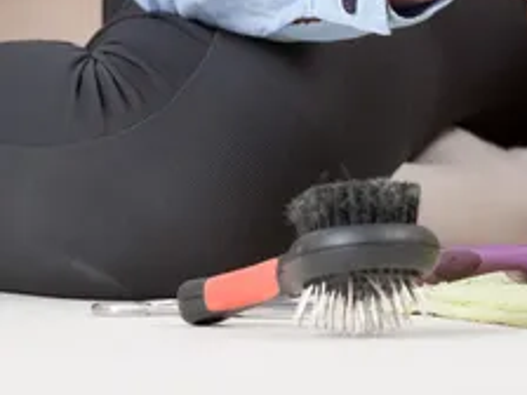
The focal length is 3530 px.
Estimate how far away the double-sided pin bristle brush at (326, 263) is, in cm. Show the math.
Edge pixels: (184, 282), (423, 282)
Actual span across the view ~ 10.9 cm
Apparent span = 423 - 184 = 239 px
Distance = focal length * actual span / apparent span = 3530 * 10.9 / 239 = 161.0 cm
